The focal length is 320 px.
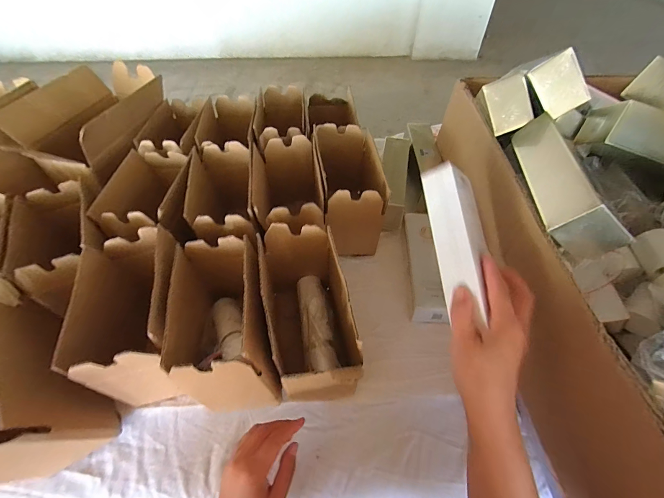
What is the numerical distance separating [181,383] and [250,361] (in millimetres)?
84

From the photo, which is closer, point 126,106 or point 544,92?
point 544,92

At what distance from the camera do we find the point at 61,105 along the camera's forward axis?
0.663 metres

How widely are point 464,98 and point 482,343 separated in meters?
0.468

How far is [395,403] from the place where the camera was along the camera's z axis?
1.426 feet

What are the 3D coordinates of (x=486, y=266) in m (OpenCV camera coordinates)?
(0.161, 0.018, 0.328)

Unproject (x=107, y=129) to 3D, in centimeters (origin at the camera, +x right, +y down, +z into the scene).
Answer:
(-41.4, -22.0, 58.1)

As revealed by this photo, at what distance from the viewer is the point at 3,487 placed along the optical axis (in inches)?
15.97

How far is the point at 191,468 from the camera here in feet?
1.371

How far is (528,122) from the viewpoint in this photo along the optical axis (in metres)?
0.457

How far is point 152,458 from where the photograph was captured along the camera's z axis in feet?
1.402

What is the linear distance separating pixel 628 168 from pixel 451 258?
366 millimetres

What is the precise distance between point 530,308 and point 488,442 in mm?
128

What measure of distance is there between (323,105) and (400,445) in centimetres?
69.5

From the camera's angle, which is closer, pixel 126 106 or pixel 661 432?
pixel 661 432

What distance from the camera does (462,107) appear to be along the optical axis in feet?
1.888

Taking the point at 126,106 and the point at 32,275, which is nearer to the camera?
the point at 32,275

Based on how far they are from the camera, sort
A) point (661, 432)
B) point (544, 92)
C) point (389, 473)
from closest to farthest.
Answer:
point (661, 432) → point (389, 473) → point (544, 92)

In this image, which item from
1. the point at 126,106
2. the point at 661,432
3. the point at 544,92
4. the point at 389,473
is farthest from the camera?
the point at 126,106

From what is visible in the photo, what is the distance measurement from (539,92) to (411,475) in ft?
1.809

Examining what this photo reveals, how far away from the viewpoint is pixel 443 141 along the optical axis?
676mm

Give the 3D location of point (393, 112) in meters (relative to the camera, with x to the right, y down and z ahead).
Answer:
(0.520, -1.152, 2.659)

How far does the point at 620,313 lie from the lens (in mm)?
350
